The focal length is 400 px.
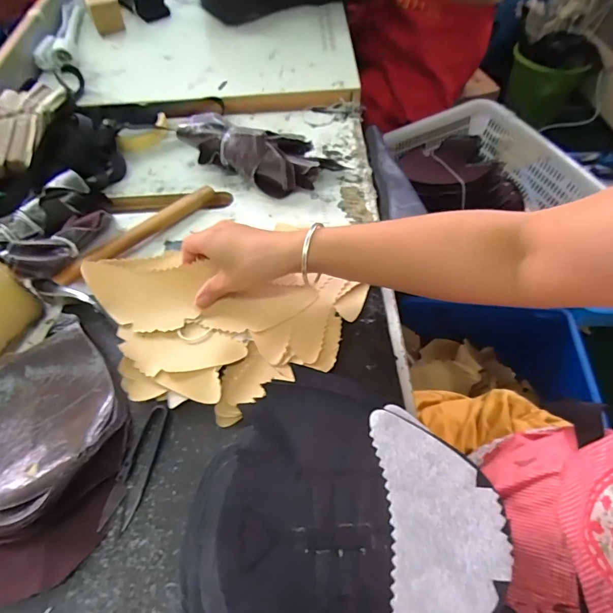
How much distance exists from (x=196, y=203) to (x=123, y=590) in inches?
15.97

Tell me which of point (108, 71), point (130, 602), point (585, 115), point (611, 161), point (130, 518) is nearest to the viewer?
point (130, 602)

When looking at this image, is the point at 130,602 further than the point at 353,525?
Yes

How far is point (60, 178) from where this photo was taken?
502mm

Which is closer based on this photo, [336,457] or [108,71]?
[336,457]

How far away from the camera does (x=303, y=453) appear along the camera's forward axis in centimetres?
28.9

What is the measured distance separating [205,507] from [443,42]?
1112 mm

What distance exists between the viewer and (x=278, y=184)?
0.529m

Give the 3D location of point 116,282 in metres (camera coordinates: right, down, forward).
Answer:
(-0.194, -0.025, 0.413)

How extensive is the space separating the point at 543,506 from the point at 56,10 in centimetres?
104.7

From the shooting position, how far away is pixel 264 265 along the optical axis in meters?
0.359

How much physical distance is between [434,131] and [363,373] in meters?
0.763

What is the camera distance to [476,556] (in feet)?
0.820

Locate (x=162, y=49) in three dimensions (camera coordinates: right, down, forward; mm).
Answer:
(-250, -447, 703)

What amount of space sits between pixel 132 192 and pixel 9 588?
17.41 inches

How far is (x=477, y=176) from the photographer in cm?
78.7

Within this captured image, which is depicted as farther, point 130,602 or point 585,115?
point 585,115

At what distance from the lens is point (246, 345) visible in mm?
387

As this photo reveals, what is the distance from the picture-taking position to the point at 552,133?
1.807 meters

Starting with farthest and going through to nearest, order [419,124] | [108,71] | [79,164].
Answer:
[419,124] → [108,71] → [79,164]

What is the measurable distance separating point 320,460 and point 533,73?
1.878 m

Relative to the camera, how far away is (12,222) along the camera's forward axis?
1.564ft

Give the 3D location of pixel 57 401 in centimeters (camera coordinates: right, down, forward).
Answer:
(-22.4, 8.6, 36.4)
